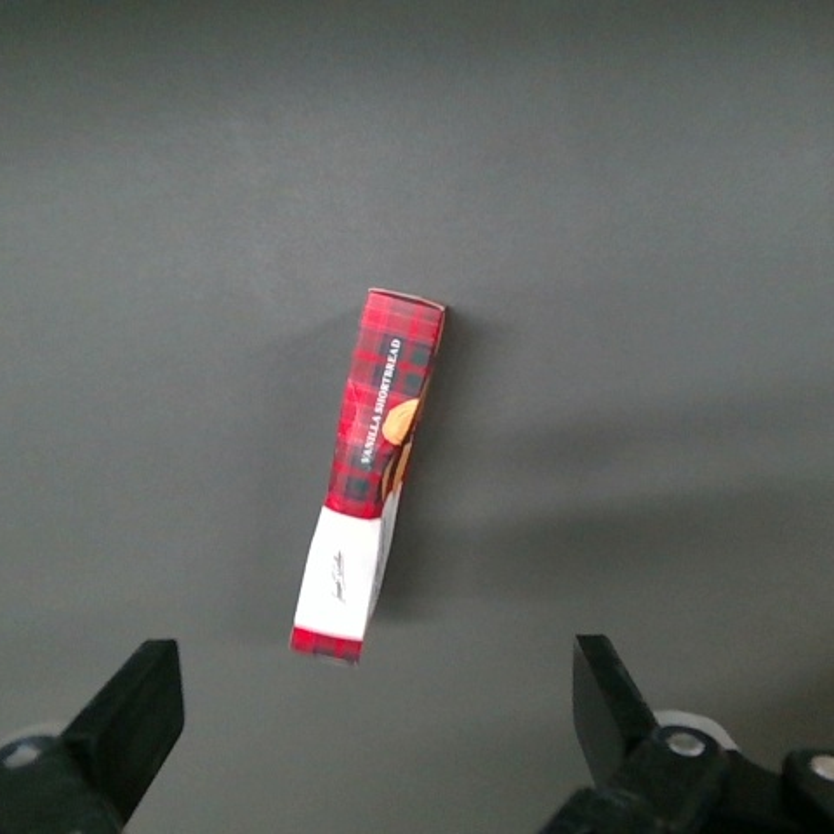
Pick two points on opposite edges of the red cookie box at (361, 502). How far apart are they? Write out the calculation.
Real size ≈ 20.4 cm
Edge pixels: (327, 655), (408, 296)
Size in pixels = √((408 - 327)² + (655 - 296)²) = 368 px
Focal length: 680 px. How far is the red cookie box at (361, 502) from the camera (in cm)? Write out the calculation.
Depth = focal length × real size / size in pixels = 680 × 20.4 / 368 = 37.7 cm
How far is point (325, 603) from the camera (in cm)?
37.1
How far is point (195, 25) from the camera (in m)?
0.421
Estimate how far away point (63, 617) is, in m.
0.491
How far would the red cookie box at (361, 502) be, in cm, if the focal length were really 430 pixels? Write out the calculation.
Depth = focal length × real size / size in pixels = 430 × 20.4 / 368 = 23.8 cm
